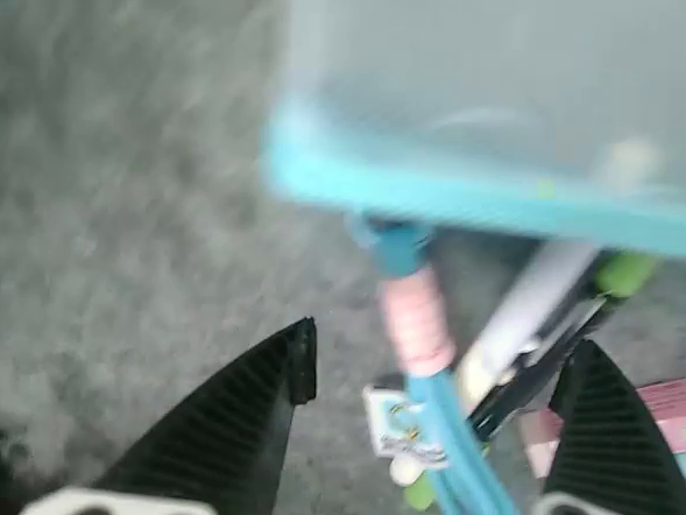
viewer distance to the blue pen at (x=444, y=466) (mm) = 173
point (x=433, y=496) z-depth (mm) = 194
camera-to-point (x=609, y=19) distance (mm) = 112
